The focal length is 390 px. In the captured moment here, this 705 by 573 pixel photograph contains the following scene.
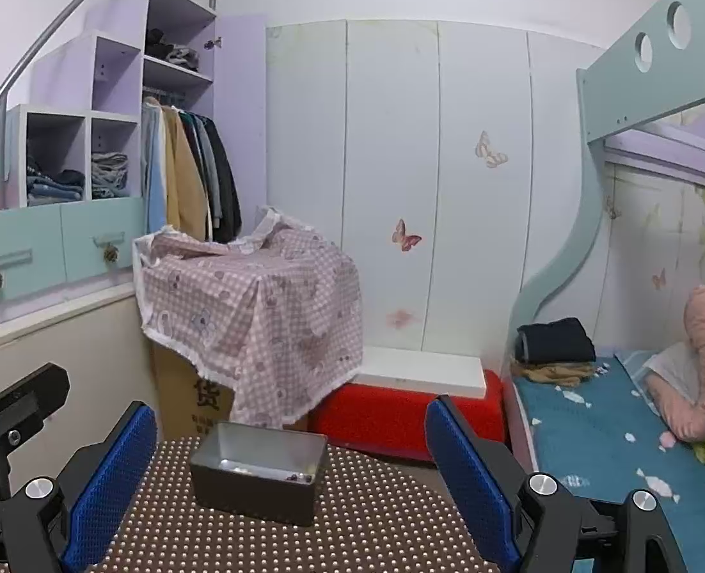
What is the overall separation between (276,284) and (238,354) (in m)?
0.221

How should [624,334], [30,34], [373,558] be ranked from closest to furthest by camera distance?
[373,558] → [30,34] → [624,334]

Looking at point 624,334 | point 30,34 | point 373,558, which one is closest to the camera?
point 373,558

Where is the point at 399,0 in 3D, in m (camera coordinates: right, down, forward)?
(0.269, -1.275, 1.432)

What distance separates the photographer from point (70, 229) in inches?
36.73

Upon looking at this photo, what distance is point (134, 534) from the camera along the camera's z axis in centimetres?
31.9

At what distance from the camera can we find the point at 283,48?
157.9 centimetres

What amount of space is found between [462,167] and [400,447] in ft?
3.792

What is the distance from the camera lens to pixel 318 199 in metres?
1.711

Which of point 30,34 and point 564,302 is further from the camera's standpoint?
point 564,302

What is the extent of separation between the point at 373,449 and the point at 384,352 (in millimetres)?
427

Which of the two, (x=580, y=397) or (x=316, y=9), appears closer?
(x=580, y=397)

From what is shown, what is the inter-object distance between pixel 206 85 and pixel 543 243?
5.433ft

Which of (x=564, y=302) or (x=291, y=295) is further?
(x=564, y=302)

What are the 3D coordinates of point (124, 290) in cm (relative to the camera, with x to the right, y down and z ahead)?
(-71.0, 0.7, 109.6)

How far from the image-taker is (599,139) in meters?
1.251

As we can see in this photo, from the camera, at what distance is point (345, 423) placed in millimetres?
1500

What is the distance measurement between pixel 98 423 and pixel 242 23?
1776 millimetres

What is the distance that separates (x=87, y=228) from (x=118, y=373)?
0.468 meters

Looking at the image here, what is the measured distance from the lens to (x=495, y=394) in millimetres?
1468

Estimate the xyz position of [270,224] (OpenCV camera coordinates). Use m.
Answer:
(-0.340, -0.263, 1.623)

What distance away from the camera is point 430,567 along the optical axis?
12.84 inches

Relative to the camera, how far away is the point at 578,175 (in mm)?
1435
